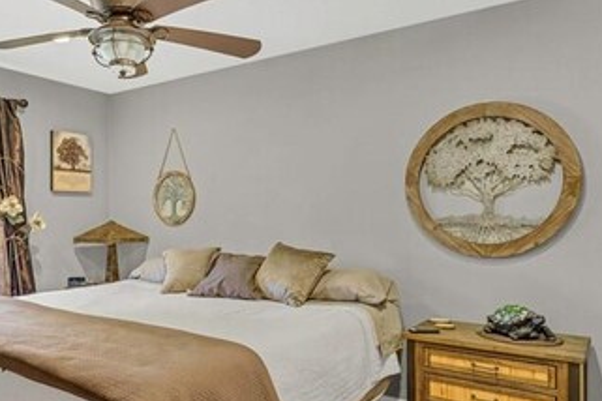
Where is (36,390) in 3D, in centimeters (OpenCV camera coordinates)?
(-106, 77, 191)

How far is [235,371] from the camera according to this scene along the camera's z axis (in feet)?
6.56

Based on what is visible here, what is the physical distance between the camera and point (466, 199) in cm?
339

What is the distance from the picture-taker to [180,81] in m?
4.57

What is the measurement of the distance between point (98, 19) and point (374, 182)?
2163 mm

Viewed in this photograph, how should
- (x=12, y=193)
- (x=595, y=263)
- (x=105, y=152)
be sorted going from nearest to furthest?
(x=595, y=263)
(x=12, y=193)
(x=105, y=152)

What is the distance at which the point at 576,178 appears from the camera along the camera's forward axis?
3120 mm

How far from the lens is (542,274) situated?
322cm

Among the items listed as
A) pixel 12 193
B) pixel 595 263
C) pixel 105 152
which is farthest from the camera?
pixel 105 152

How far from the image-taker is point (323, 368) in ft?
8.48

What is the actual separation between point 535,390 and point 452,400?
39cm

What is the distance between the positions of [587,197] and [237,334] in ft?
6.73

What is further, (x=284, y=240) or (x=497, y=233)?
(x=284, y=240)

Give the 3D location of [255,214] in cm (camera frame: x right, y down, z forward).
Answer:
(-39, 12, 415)

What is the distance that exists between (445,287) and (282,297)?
102cm

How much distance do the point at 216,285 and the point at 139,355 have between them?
1552 millimetres

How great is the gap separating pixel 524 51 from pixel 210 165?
2.37 metres

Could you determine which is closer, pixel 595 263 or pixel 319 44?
pixel 595 263

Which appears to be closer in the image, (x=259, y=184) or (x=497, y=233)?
(x=497, y=233)

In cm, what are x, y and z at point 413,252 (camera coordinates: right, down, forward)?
(70, 34, 356)

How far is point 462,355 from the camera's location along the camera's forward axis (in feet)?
9.45

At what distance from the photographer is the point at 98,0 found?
2051 millimetres

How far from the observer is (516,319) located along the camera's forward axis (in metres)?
2.95
